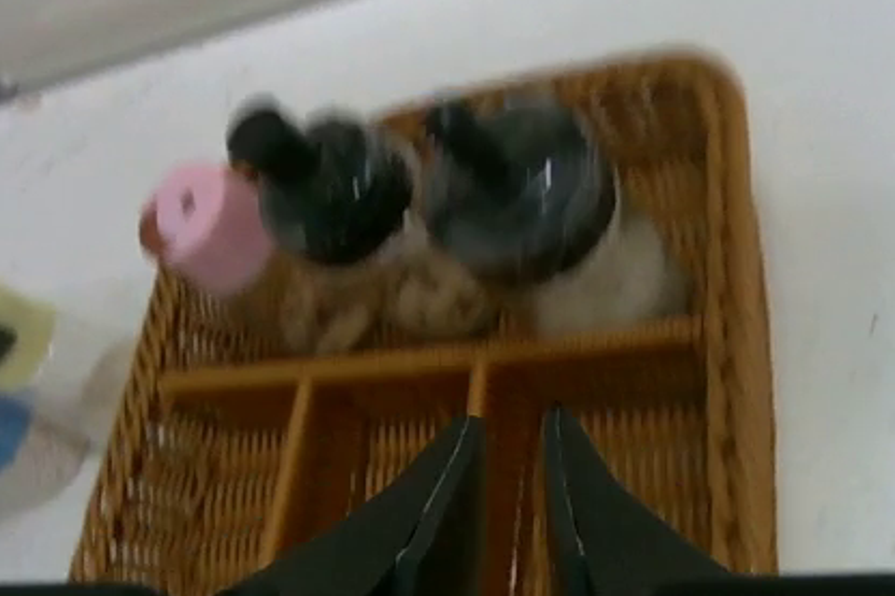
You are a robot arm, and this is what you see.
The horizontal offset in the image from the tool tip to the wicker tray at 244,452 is 140 millimetres to the left.
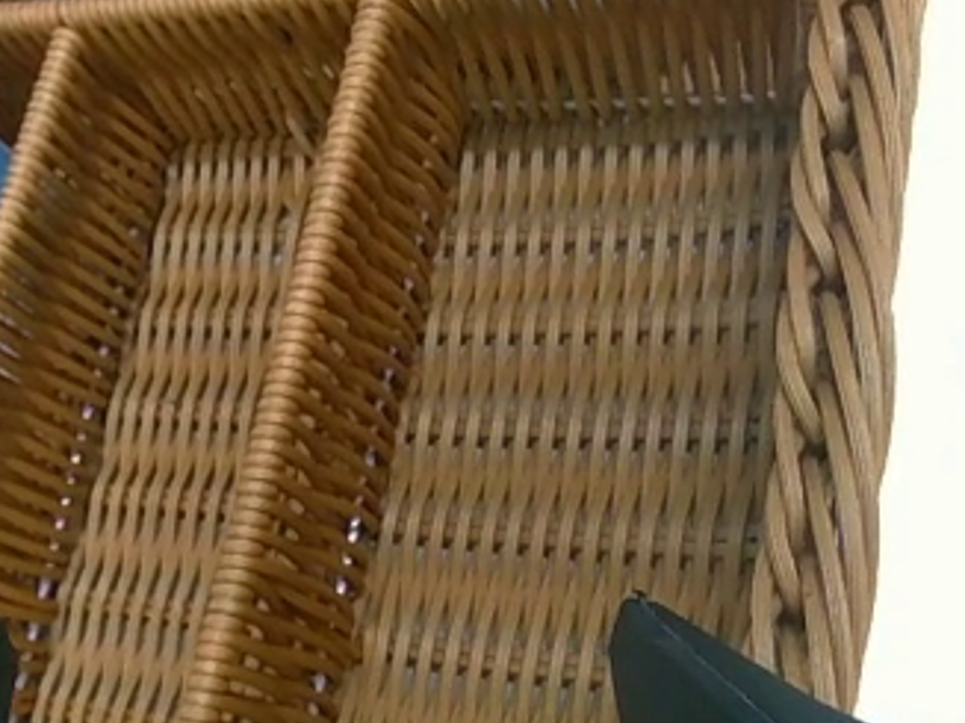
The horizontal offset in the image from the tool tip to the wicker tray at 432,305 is 26 millimetres to the right.
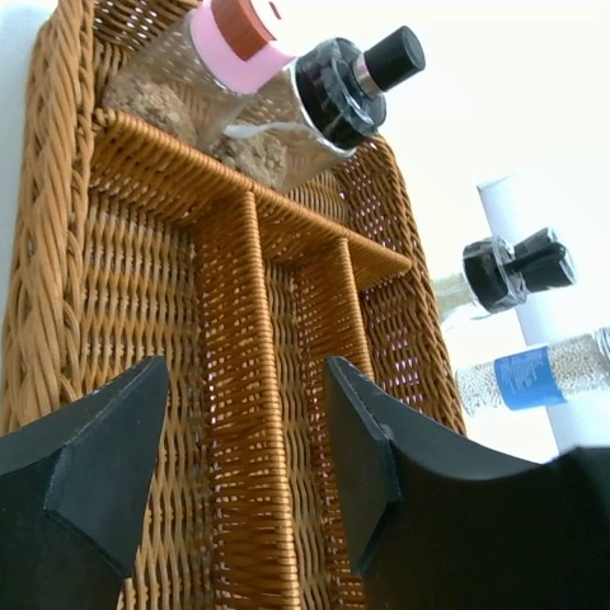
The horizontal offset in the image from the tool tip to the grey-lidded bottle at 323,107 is 39 millimetres to the right.
